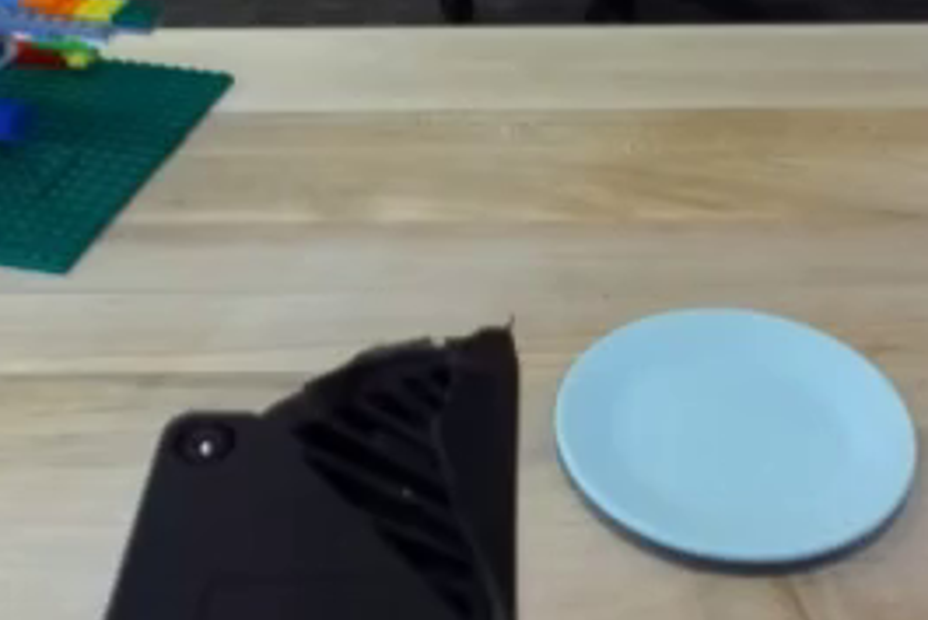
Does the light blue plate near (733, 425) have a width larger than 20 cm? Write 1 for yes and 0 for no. 0
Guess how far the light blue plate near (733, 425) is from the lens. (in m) 0.417
